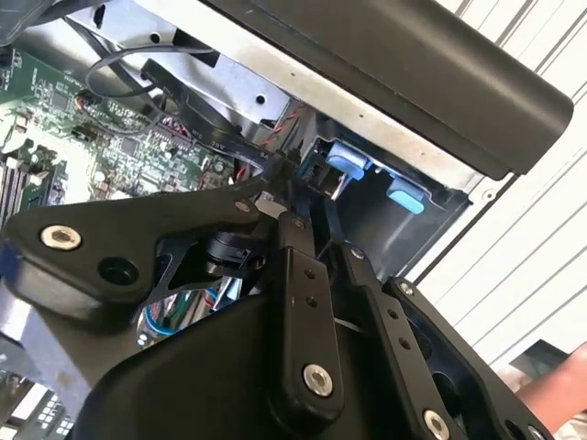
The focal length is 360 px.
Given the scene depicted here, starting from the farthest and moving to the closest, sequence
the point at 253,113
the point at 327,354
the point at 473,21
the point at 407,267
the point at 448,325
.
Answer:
the point at 473,21
the point at 253,113
the point at 407,267
the point at 448,325
the point at 327,354

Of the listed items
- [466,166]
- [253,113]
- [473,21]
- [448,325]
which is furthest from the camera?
[473,21]

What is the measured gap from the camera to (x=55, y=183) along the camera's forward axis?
12.50 inches

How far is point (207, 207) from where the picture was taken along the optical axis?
0.103 m

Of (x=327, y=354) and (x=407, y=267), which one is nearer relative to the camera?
(x=327, y=354)

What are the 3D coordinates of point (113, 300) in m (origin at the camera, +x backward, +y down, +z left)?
(-0.065, 0.015, 0.032)

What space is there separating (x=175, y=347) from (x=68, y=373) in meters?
0.018

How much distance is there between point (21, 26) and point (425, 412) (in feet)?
0.655

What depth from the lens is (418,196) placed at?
0.512 ft

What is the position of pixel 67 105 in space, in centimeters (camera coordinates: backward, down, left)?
(-28.5, -8.9, 17.8)

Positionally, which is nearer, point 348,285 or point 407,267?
point 348,285

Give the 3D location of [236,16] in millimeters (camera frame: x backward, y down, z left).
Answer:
(-117, -66, 18)

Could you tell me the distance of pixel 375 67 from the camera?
121 mm

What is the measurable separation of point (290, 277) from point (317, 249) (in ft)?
0.150

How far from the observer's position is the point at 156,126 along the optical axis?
0.938 ft

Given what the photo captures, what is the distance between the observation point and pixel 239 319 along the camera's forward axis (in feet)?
0.262

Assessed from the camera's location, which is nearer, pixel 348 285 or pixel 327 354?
pixel 327 354

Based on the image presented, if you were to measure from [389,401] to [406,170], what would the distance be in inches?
4.18

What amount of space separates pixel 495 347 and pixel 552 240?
0.147m

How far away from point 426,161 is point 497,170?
0.090 feet

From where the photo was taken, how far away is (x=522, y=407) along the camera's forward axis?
8.7cm

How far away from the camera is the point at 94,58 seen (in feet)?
0.915

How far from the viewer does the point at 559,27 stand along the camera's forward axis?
25.5cm
